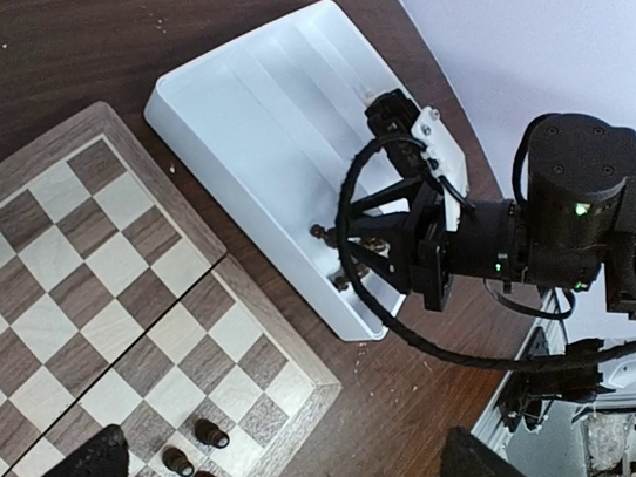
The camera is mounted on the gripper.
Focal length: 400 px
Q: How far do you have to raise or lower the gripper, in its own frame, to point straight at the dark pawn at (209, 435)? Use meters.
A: 0.110 meters down
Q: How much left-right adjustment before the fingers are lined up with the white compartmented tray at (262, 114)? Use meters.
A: 0.022 meters to the left
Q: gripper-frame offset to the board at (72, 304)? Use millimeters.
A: 127 millimeters to the left, then 31 millimeters down, then 115 millimeters forward
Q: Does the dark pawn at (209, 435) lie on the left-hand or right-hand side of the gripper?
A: Left
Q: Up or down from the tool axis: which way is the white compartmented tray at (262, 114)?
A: Up
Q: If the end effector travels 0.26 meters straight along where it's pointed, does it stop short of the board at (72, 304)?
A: No
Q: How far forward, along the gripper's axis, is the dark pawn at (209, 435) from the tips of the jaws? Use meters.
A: 0.091 meters
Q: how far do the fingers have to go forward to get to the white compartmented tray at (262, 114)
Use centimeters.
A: 30.6 centimeters
